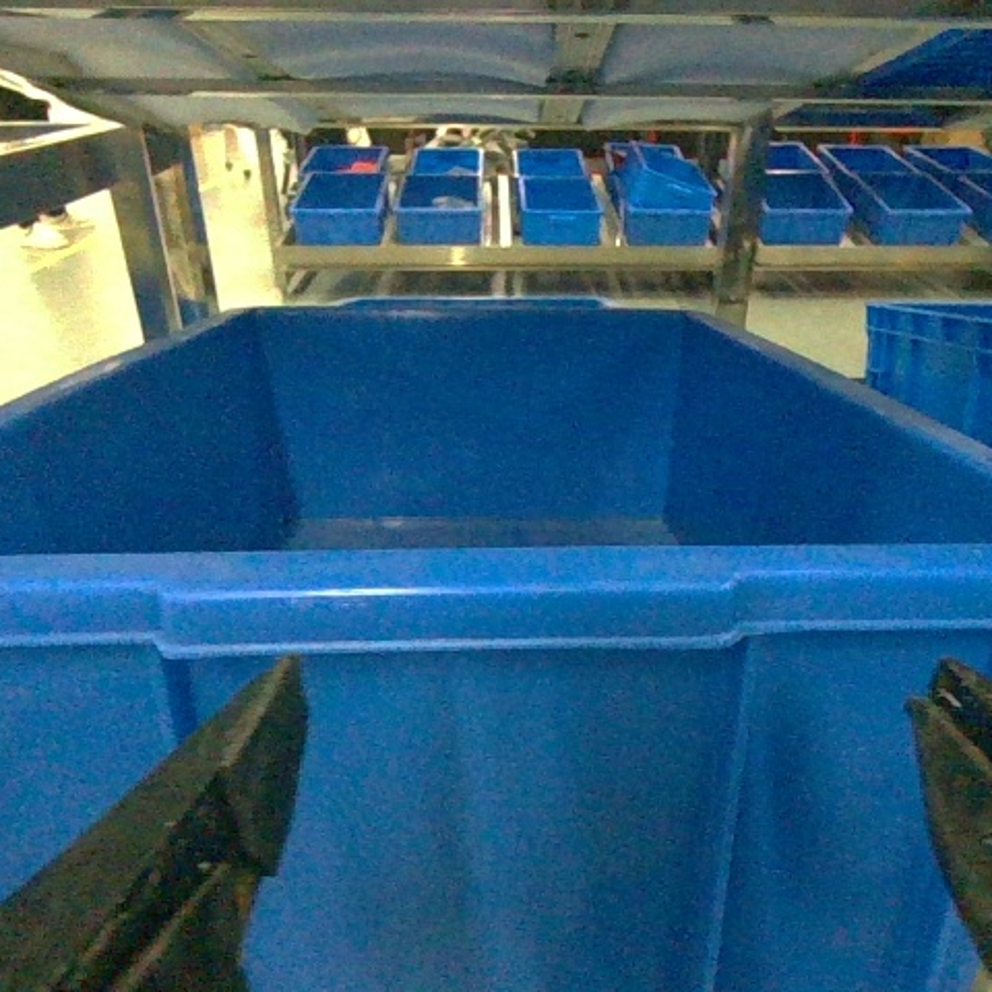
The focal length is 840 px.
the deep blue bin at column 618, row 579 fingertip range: 8 centimeters
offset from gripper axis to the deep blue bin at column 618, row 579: right 1 centimeter; down 3 centimeters
